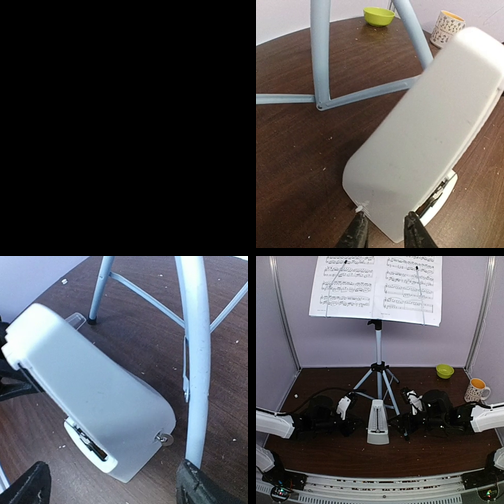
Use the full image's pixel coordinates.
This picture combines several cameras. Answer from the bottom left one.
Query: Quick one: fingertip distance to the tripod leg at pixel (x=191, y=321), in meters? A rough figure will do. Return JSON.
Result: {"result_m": 0.09}
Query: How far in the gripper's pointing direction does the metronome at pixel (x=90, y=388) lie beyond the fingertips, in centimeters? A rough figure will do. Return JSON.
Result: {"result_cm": 3}
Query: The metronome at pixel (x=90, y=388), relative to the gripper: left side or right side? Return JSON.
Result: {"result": "left"}
